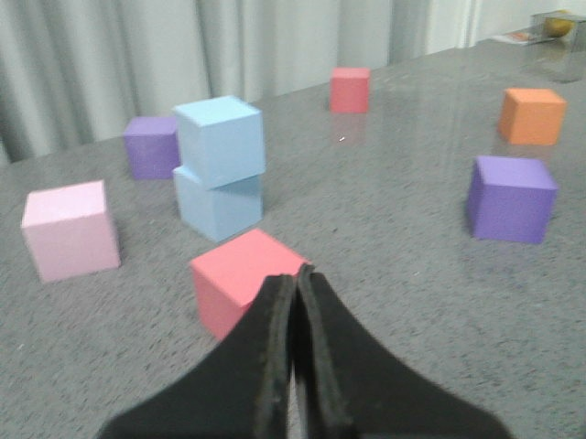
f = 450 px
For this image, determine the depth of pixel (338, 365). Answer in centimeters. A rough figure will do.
7 cm
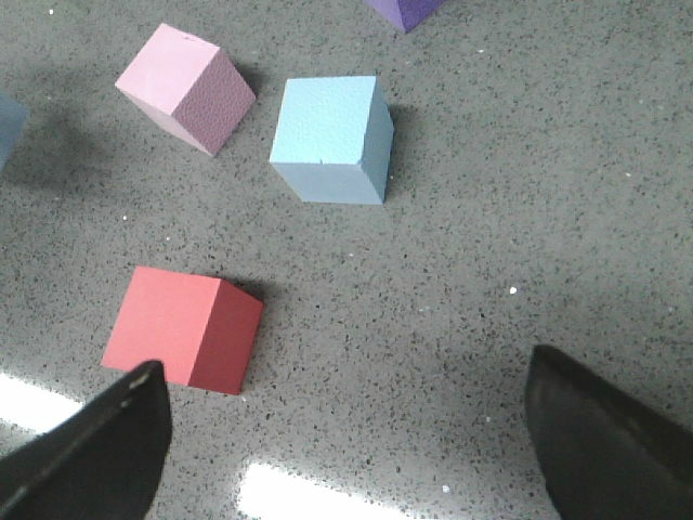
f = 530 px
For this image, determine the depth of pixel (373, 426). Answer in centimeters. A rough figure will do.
31 cm
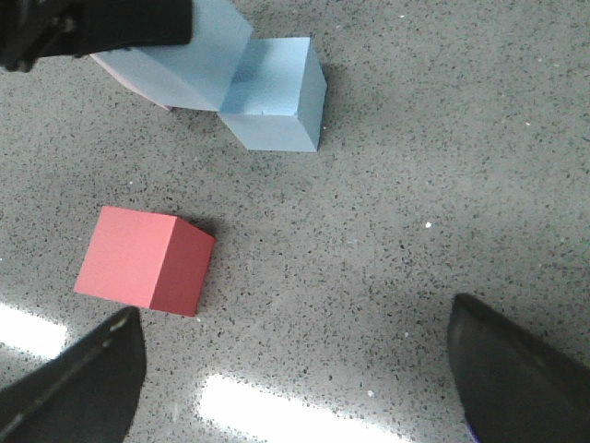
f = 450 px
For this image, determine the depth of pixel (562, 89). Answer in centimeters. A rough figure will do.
32 cm
